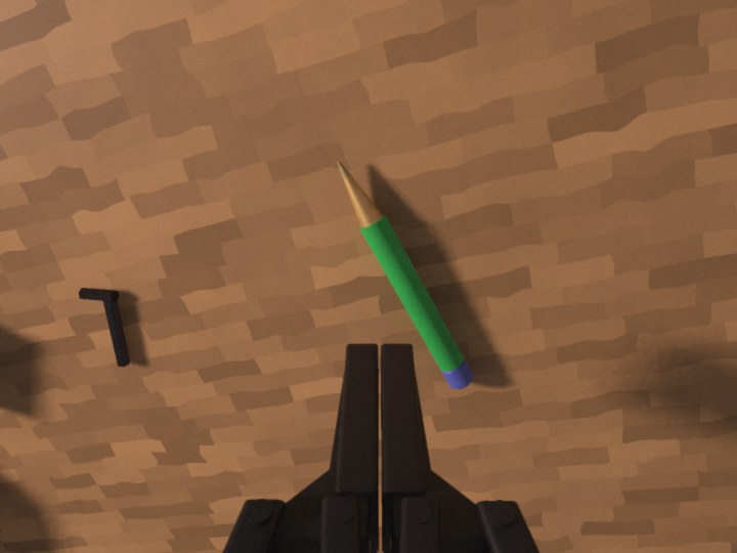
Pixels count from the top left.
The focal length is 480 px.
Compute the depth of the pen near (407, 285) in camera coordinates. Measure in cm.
The depth is 16.3 cm.

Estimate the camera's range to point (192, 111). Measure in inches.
That's 6.3 in.

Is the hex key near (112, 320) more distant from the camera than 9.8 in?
Nope.

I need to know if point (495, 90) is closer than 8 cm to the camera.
Nope.

